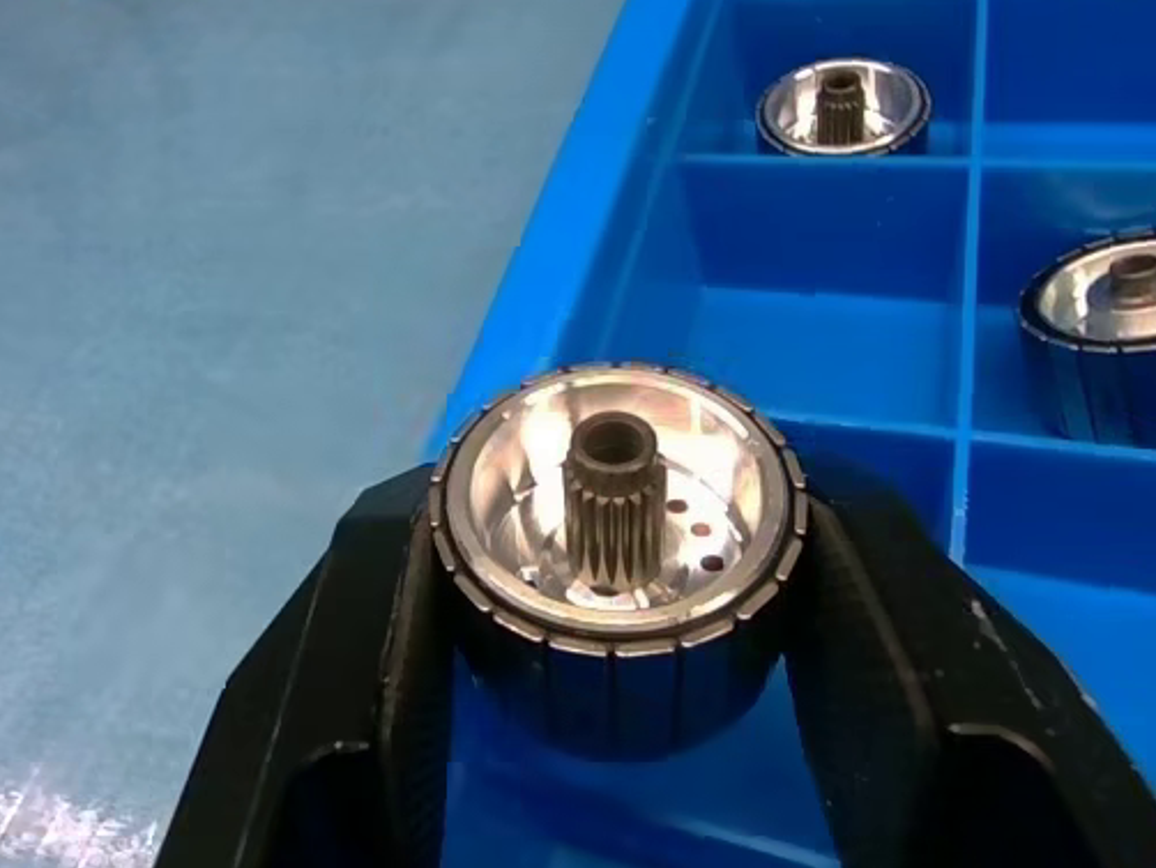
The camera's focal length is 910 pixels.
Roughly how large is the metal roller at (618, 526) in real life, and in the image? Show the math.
Real size ≈ 3.9 cm
Edge pixels: (618, 367), (618, 756)
Size in the image = 756 - 367 = 389 px
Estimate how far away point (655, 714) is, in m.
0.081
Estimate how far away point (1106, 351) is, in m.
0.156
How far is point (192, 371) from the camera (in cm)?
25.9
